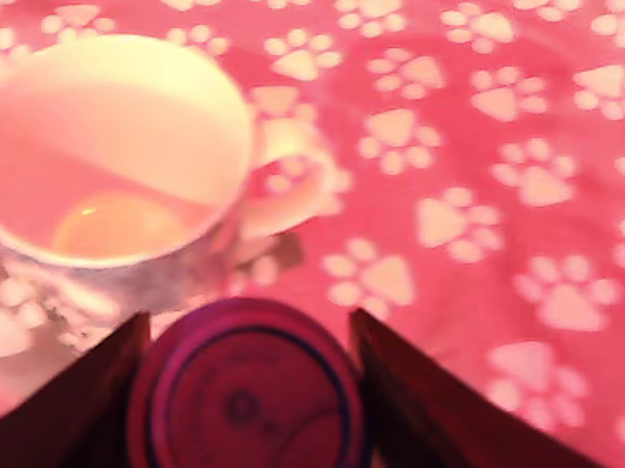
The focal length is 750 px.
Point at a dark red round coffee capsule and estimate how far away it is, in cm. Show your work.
Position in the image: (247, 435)
Opposite edges: (129, 428), (364, 428)
Size in pixels = 364 - 129 = 235 px
Physical size ≈ 3.3 cm
Depth = focal length × physical size / size in pixels = 750 × 3.3 / 235 = 10.5 cm
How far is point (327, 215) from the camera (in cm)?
28.8
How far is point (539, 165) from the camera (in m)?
0.302
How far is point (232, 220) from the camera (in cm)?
20.6
